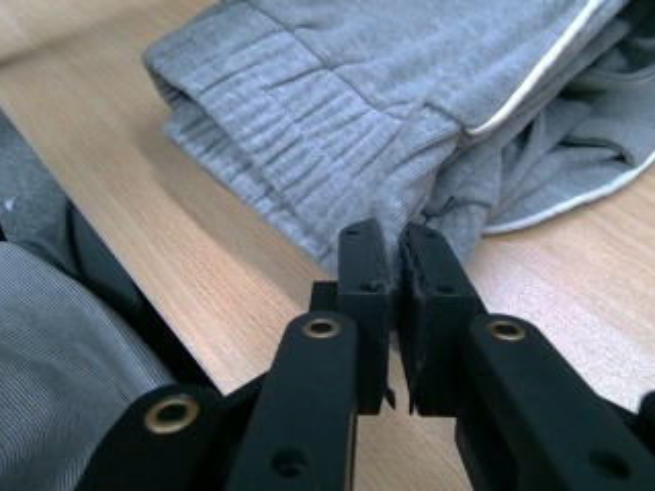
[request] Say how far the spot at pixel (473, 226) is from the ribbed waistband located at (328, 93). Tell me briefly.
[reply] Roughly 0.064 m in a straight line.
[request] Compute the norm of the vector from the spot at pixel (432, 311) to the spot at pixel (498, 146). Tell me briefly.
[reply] About 0.079 m apart.
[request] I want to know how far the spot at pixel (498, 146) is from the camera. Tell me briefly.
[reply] About 0.132 m.
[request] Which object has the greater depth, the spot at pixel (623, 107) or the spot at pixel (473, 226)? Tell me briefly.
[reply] Farther: the spot at pixel (623, 107)
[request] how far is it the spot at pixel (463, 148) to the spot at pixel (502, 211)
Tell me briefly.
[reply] Close to 0.033 m.
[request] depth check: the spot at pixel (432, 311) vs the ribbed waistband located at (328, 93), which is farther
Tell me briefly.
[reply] The ribbed waistband located at (328, 93) is farther.
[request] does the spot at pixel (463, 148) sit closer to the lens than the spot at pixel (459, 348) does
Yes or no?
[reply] no
